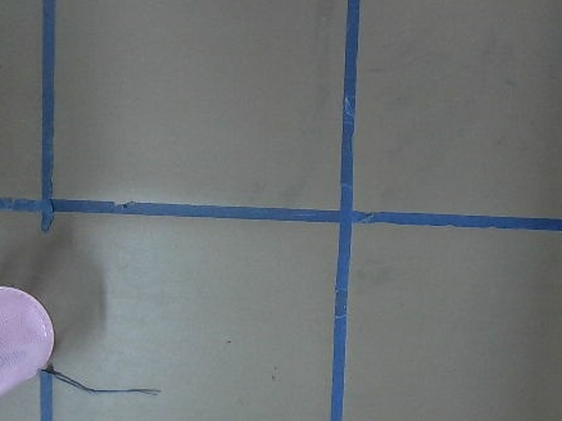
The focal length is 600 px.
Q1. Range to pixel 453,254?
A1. around 49 cm

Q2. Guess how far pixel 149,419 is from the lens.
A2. around 51 cm

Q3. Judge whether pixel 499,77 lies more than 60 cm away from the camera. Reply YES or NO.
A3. NO

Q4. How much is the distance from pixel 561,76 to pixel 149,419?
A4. around 45 cm

